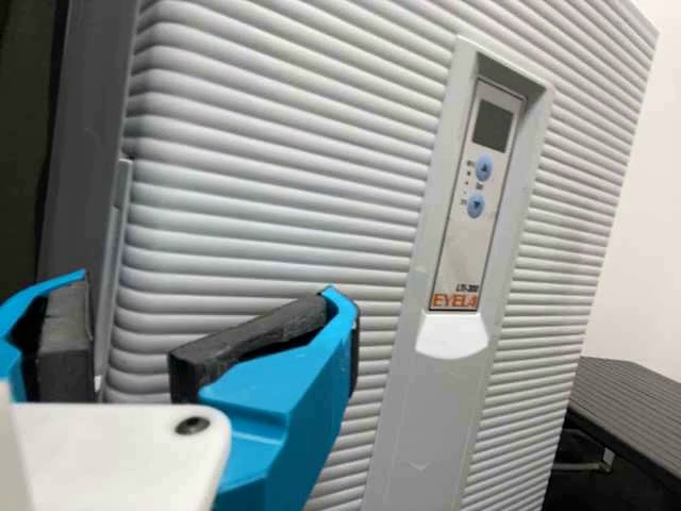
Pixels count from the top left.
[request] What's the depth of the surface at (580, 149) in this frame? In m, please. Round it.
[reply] 0.28 m from the camera.
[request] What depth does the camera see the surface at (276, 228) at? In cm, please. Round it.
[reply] It's roughly 17 cm from the lens.
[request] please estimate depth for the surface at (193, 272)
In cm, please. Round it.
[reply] That's 16 cm.
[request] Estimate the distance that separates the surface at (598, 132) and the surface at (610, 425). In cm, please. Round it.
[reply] Estimated: 22 cm.
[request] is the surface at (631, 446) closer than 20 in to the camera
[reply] yes
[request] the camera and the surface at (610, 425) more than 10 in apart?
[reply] yes
